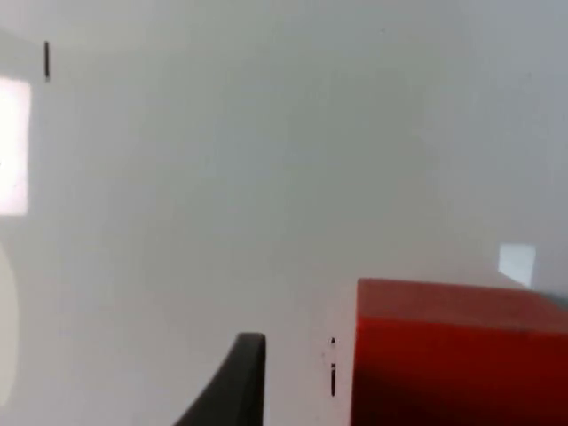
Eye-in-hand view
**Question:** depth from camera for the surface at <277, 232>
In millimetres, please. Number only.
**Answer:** 176

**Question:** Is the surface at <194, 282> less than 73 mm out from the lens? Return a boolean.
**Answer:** False

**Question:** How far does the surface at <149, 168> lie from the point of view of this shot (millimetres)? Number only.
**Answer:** 183

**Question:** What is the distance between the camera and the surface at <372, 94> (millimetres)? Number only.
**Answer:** 169

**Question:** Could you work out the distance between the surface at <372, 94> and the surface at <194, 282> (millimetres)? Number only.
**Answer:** 84

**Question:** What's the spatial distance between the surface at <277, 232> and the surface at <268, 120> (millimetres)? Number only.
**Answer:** 37

